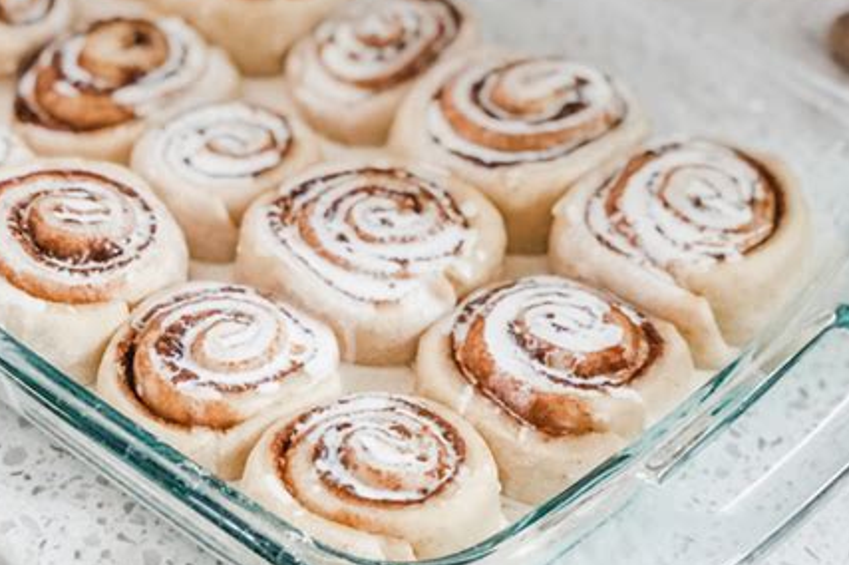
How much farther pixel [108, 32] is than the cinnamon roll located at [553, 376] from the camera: 13.0 cm.
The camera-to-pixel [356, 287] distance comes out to 77.4 cm.
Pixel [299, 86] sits 86.9 cm from the camera.
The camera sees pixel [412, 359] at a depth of 77.8 cm.
